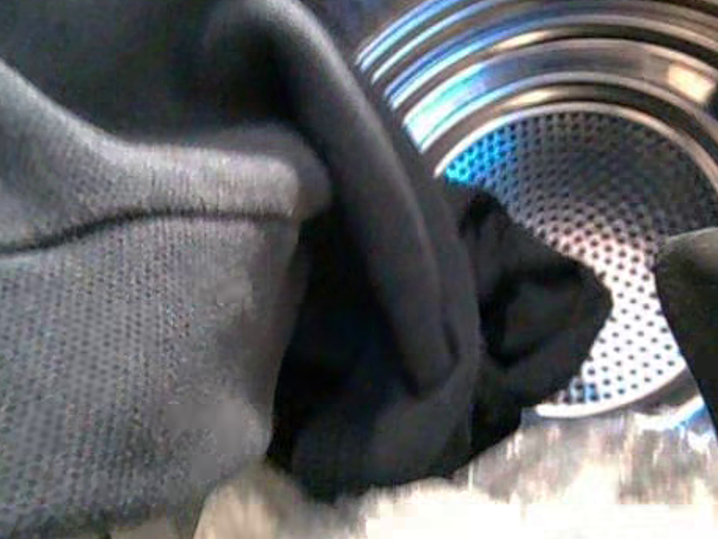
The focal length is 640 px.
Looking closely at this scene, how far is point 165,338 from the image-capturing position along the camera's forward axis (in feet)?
0.21

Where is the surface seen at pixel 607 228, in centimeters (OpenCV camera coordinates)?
(24.4, -4.1, 62.1)

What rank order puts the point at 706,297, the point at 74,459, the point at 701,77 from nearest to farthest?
the point at 74,459 → the point at 706,297 → the point at 701,77

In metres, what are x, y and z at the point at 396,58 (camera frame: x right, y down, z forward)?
(0.036, -0.216, 0.644)

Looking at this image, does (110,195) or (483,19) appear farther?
(483,19)

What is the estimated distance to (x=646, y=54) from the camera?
0.59 meters

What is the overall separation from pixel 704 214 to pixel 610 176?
9.4 cm

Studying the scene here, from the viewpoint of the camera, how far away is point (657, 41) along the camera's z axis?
0.58 metres

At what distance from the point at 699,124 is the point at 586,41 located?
0.13m

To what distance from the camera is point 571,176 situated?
0.64 meters

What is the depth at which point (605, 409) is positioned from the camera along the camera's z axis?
0.54 meters

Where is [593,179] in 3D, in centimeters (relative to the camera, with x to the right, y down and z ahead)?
(23.4, -9.1, 63.4)

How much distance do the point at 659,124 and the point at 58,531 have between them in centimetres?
65.3

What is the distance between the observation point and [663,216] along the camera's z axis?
598 mm

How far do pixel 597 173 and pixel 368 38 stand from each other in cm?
27.3

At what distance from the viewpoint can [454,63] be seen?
648 millimetres

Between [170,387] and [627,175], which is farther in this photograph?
[627,175]

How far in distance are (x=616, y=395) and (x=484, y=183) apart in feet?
0.84

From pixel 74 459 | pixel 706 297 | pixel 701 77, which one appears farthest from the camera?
pixel 701 77

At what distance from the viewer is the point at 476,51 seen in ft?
2.10

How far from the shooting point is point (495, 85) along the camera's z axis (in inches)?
25.71

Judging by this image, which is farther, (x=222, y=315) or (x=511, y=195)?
(x=511, y=195)

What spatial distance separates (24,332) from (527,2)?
2.099ft
